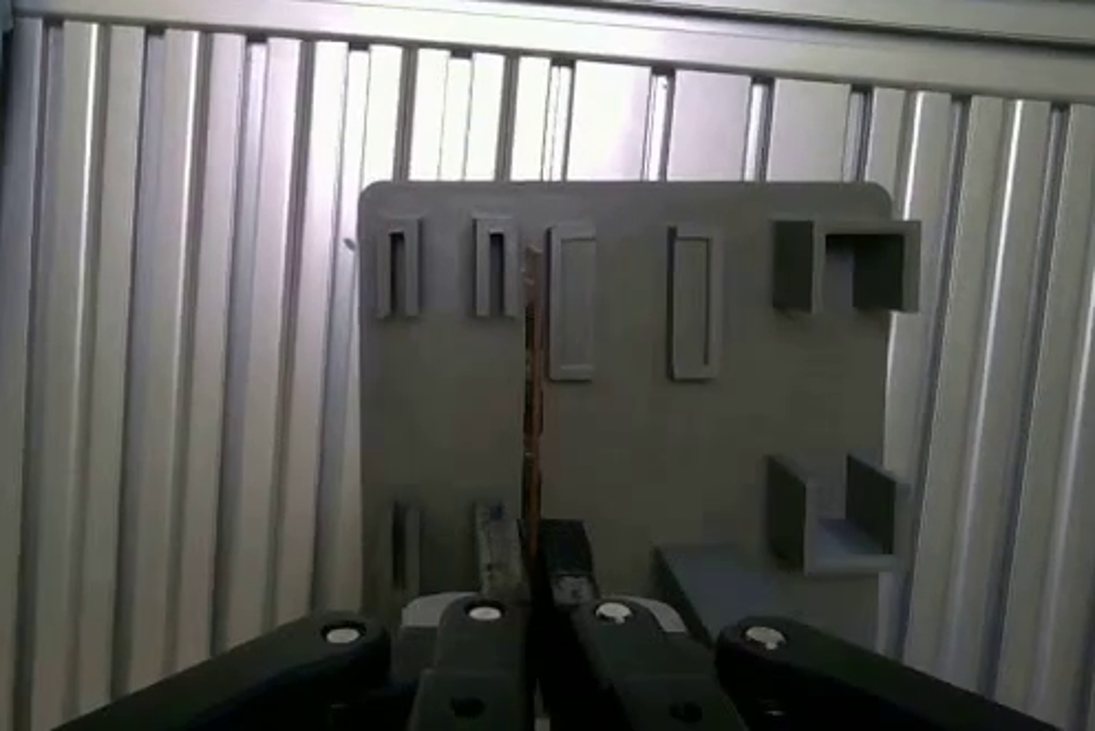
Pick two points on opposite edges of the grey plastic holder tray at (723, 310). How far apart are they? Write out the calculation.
Actual size ≈ 20.4 cm
Edge pixels: (363, 410), (881, 410)
Apparent size = 881 - 363 = 518 px
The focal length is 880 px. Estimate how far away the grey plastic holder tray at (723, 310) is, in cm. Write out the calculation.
Distance = focal length · actual size / apparent size = 880 · 20.4 / 518 = 34.7 cm
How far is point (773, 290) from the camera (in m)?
0.338
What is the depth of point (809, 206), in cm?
33.7
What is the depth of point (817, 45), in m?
0.340
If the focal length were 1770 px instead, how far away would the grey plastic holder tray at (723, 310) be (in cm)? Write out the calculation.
Distance = focal length · actual size / apparent size = 1770 · 20.4 / 518 = 69.7 cm
